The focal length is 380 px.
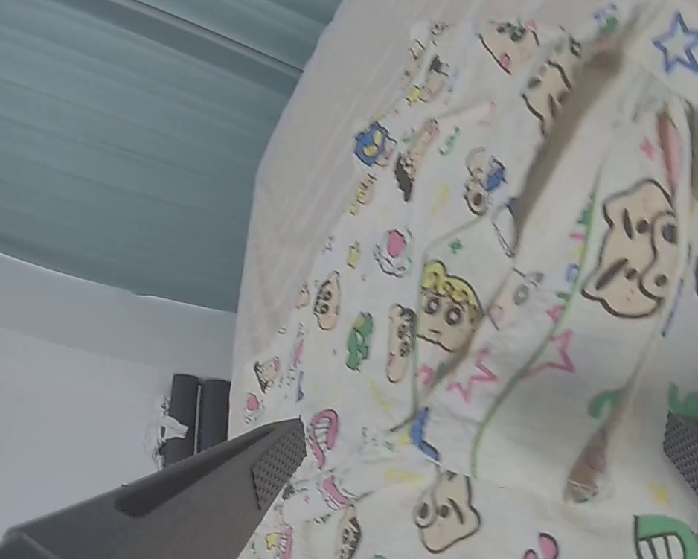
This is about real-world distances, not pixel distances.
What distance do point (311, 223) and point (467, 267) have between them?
1.248 feet

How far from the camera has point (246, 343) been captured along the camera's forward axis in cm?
80.2

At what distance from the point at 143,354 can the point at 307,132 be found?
1.97 meters

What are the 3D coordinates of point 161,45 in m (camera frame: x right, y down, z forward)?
(-0.792, -0.864, 1.358)

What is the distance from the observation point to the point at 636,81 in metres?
0.11

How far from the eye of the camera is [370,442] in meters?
0.26

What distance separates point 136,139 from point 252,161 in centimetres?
54.5

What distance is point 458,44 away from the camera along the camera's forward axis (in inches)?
9.27

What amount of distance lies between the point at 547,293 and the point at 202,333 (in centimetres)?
255.3

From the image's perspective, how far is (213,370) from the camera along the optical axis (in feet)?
7.79

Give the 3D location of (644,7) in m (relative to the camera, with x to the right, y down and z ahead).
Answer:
(0.108, -0.106, 0.096)

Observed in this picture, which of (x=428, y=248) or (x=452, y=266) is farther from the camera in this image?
(x=428, y=248)

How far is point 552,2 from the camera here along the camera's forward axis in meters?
0.18

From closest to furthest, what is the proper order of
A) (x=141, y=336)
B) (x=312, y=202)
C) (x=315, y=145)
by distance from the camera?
(x=312, y=202)
(x=315, y=145)
(x=141, y=336)

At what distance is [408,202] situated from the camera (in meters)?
0.28

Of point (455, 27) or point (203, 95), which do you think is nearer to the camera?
point (455, 27)

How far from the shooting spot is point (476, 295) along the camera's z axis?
183mm

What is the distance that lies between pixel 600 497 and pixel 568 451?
19 mm

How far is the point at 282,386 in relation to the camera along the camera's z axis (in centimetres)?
47.0

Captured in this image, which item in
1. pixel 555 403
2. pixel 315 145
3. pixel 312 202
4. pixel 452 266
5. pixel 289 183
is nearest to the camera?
pixel 555 403

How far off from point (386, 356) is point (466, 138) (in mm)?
155

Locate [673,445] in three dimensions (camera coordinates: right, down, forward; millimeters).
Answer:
(78, 46, 72)

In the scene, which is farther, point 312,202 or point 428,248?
point 312,202
